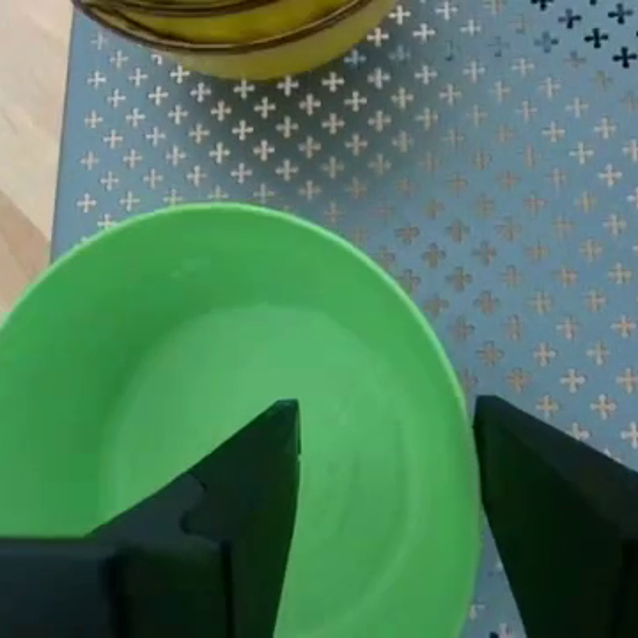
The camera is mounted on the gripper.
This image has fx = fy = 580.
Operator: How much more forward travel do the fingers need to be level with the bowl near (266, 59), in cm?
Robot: 8.0 centimeters
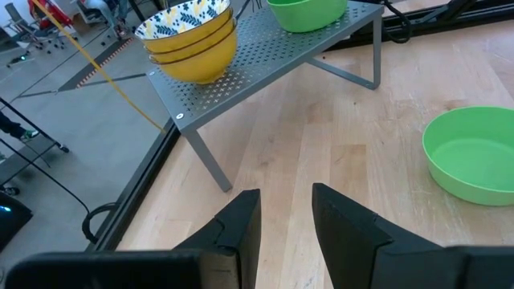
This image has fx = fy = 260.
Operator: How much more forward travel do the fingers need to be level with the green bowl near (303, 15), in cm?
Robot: 27.1 centimeters
